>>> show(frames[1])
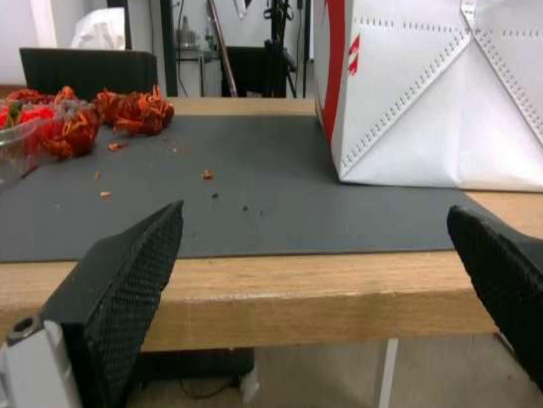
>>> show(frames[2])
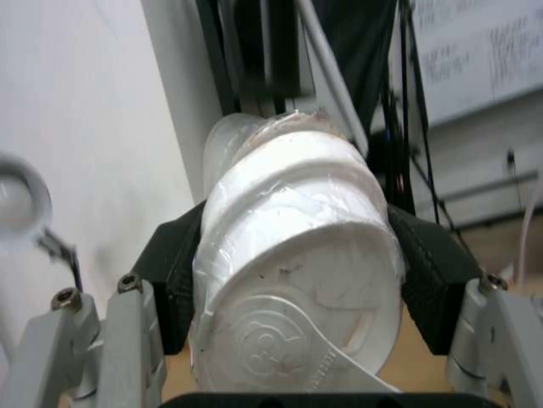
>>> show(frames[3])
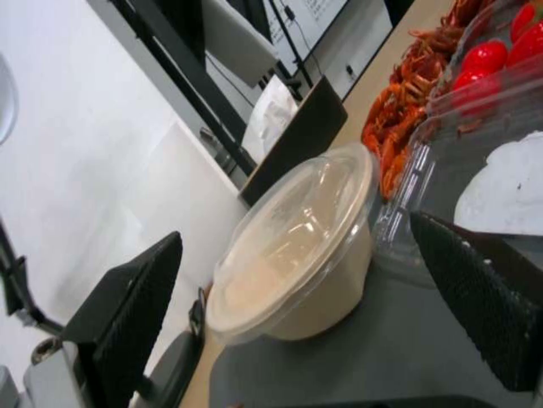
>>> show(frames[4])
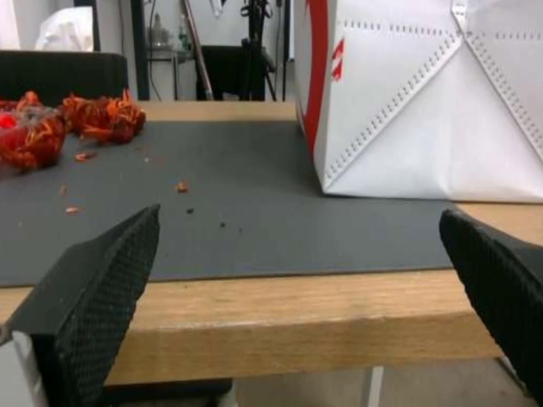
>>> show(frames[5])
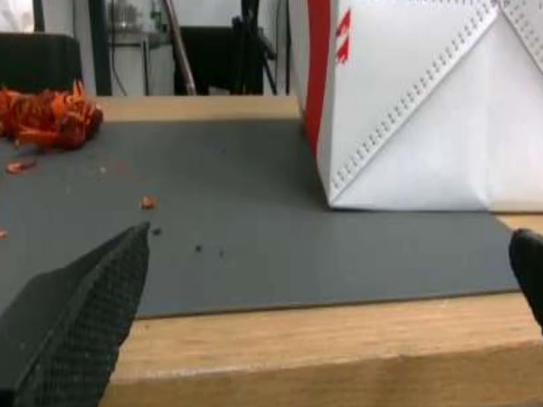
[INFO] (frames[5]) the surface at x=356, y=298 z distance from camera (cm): 16.7
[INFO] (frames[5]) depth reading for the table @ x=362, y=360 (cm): 13.6
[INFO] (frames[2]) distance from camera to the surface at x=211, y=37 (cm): 66.7
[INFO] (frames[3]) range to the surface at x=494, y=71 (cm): 22.4
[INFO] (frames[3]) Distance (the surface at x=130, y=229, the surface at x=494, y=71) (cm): 64.0
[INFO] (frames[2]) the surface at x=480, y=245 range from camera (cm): 202.9
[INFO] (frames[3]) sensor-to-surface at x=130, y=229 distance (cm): 61.0
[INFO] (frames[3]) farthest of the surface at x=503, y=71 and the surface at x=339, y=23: surface at x=339, y=23
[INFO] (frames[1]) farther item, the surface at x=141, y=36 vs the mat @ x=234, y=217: surface at x=141, y=36
